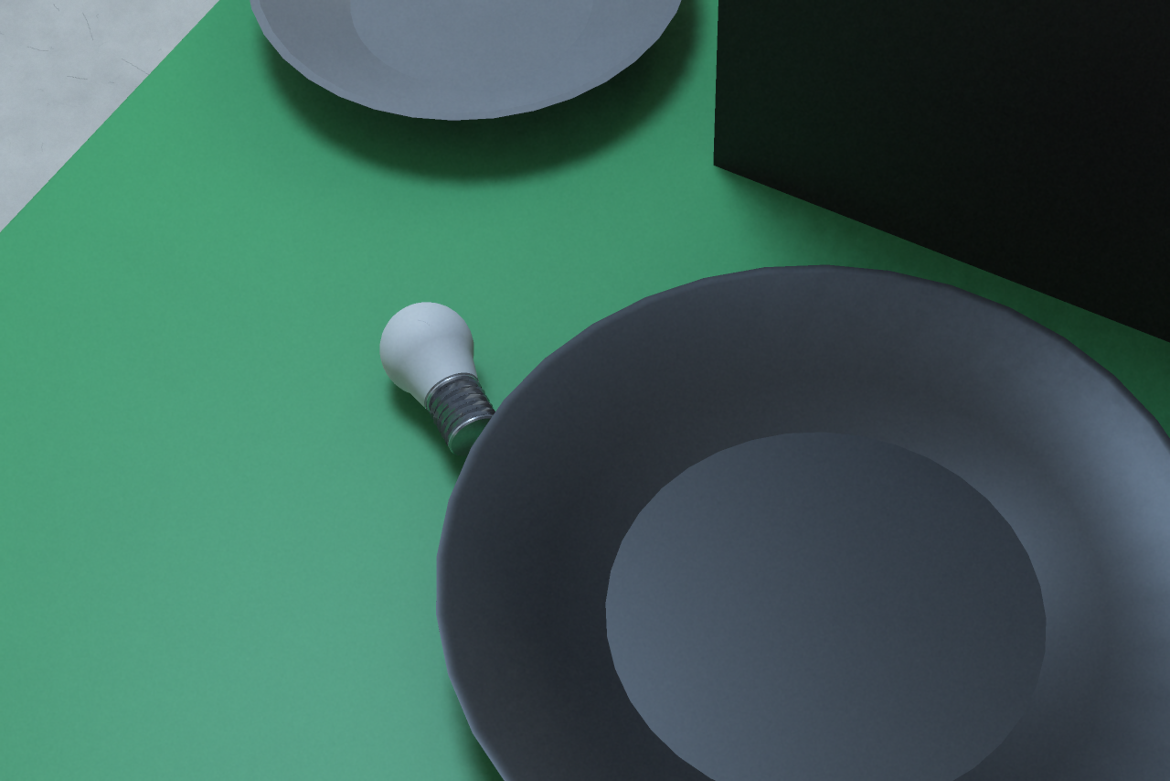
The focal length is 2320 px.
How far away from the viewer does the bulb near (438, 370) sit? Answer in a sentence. It's 65.2 cm away.
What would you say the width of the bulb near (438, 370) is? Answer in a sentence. It's about 2.2 cm across.
